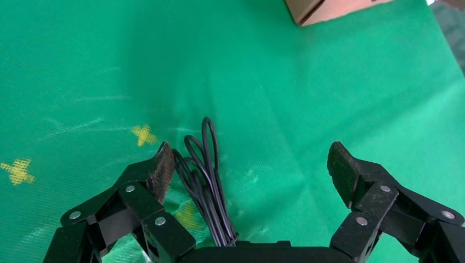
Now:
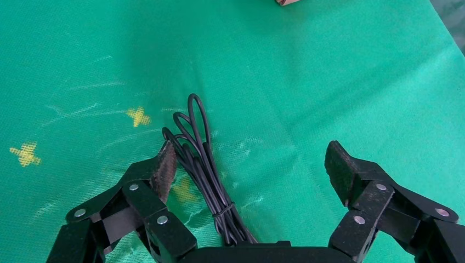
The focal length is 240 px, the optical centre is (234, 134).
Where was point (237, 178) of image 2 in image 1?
[242, 207]
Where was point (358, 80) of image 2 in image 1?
[369, 109]
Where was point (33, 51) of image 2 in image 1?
[35, 57]
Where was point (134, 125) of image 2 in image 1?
[139, 144]
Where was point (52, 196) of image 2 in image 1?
[44, 219]
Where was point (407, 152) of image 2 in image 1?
[412, 185]
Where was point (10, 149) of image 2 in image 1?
[1, 164]
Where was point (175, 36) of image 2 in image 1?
[188, 51]
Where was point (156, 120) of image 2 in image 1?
[162, 140]
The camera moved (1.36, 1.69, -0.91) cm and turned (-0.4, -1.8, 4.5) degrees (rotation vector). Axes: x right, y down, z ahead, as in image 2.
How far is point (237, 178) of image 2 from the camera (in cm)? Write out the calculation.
In image 1: (242, 207)
Lens distortion: small
Corrected for the turn = (242, 207) rotated by (0.4, 1.8, -4.5) degrees = (255, 204)
Parallax in y = 204 − 178 = 26 px
Pixels from centre = 204 − 134 = 70 px
Depth = (focal length × move down − pixels from centre × move ahead) / parallax = (240 × 1.69 − 70 × (-0.91)) / 26 = (405.6 − (-63.7)) / 26 = 469.3 / 26 = 18.1 cm
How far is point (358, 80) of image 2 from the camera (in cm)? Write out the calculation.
In image 1: (369, 109)
Lens distortion: small
Corrected for the turn = (369, 109) rotated by (0.4, 1.8, -4.5) degrees = (377, 96)
Parallax in x = 377 − 358 = 19 px
Pixels from centre = 377 − 234 = 143 px
Depth = (focal length × move right − pixels from centre × move ahead) / parallax = (240 × 1.36 − 143 × (-0.91)) / 19 = (326.4 − (-130.13)) / 19 = 456.53 / 19 = 24.0 cm
